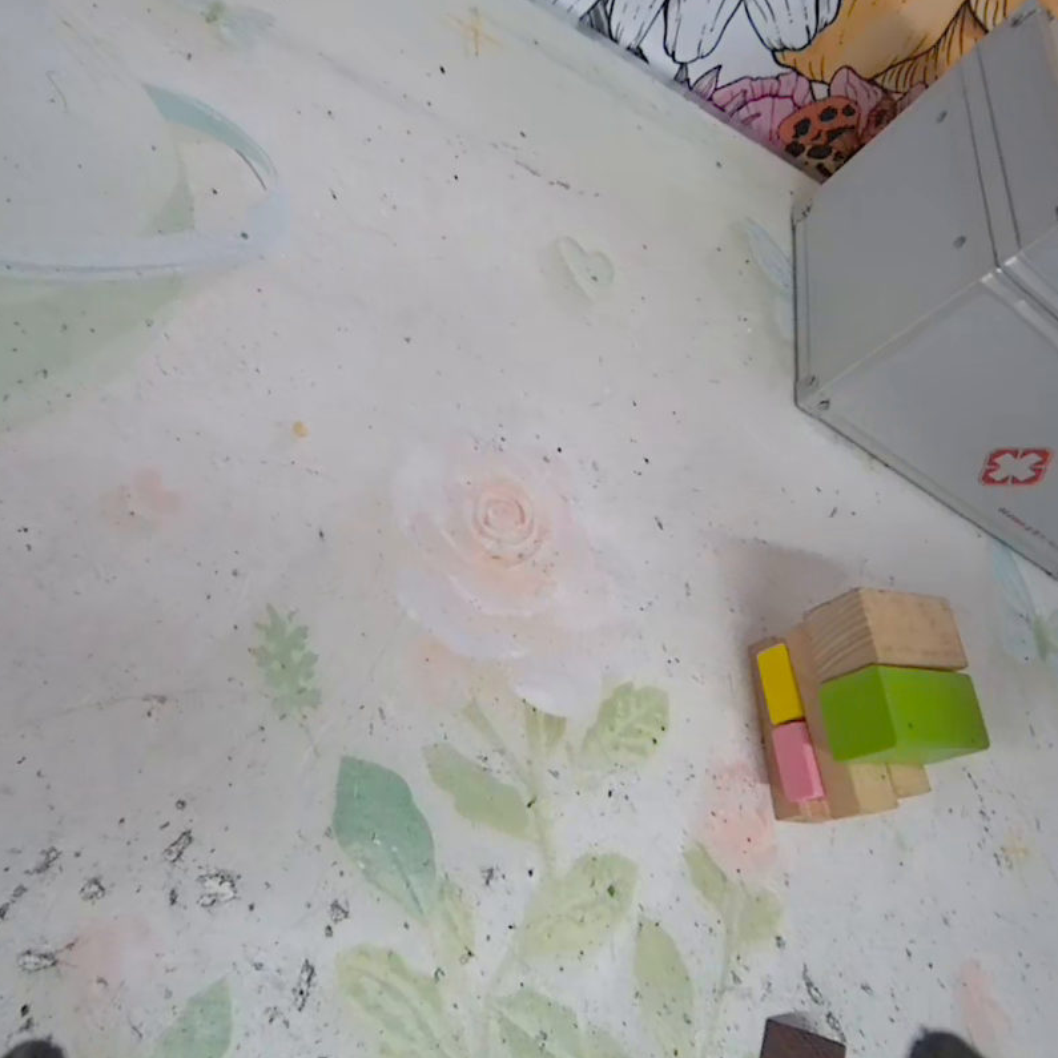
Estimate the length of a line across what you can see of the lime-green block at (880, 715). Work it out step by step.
Physical size ≈ 6.5 cm
Edges: (823, 715), (981, 715)
Apparent size = 981 - 823 = 158 px
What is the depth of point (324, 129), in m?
0.387
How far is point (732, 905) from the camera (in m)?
0.357
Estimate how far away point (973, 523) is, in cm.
56.5
